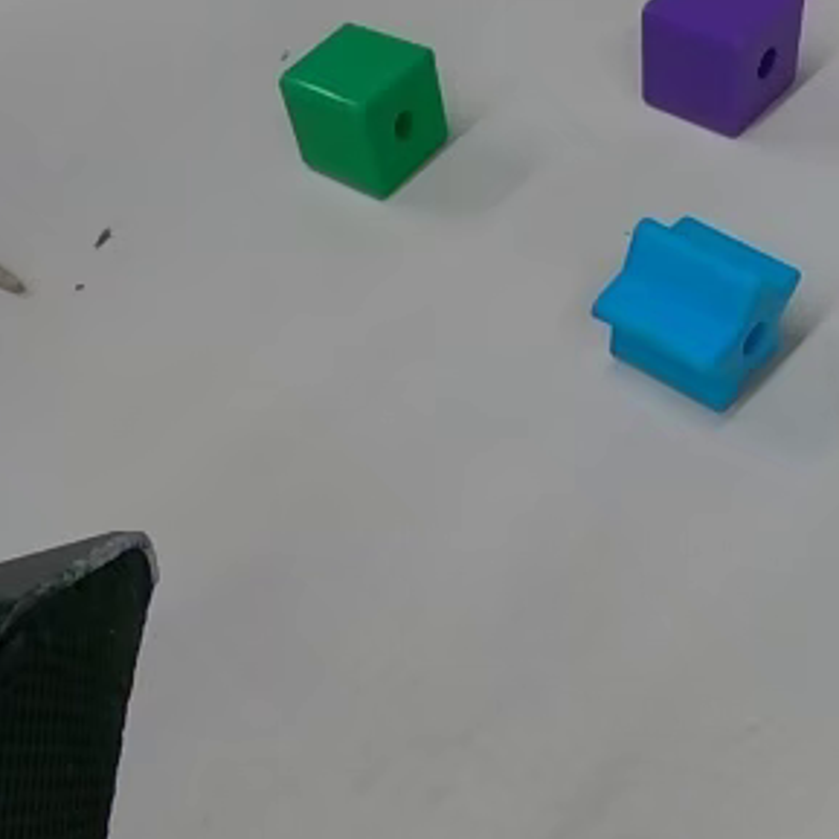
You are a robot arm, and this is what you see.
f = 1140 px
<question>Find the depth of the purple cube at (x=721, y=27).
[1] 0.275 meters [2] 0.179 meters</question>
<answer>1</answer>
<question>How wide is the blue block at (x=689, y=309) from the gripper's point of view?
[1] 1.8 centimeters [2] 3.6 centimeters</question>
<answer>2</answer>
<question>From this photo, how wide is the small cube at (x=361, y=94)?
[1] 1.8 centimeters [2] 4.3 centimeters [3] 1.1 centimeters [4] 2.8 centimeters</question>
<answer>2</answer>
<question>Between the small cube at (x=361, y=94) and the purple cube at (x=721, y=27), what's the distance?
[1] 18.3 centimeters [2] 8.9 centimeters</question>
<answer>2</answer>
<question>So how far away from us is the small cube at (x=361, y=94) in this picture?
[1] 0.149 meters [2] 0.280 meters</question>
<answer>2</answer>
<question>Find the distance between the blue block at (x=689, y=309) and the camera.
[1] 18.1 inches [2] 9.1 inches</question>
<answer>2</answer>
